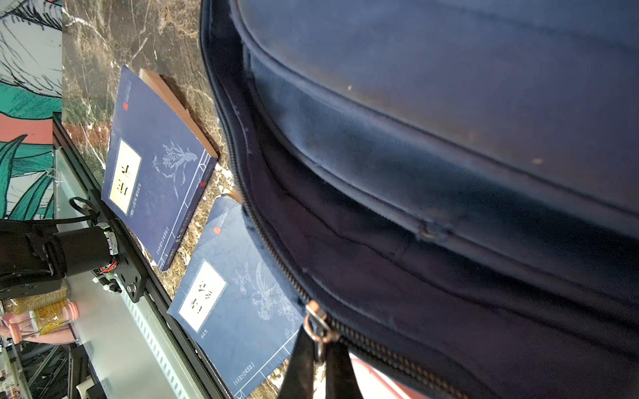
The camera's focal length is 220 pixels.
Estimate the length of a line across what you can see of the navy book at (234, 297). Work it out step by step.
Physical size ≈ 12.9 cm
Opposite edges: (196, 248), (283, 360)
Size in pixels = √((283 - 196)² + (360 - 248)²) = 142 px
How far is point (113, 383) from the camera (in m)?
0.504
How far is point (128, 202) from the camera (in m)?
0.290
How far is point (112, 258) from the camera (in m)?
0.358
